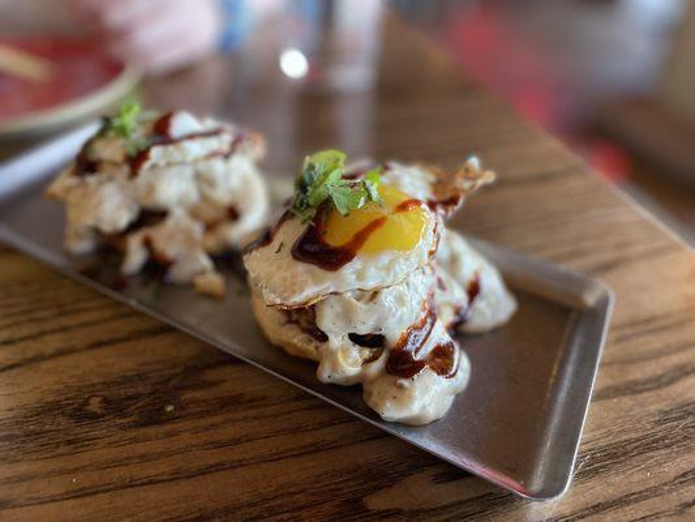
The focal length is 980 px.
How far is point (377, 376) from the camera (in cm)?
40.0
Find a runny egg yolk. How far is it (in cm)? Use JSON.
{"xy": [387, 230], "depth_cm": 37.8}
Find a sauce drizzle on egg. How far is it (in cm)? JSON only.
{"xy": [327, 252], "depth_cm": 38.0}
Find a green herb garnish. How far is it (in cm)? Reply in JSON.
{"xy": [331, 185], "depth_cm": 38.6}
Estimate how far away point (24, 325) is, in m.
0.449
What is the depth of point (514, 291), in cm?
47.2
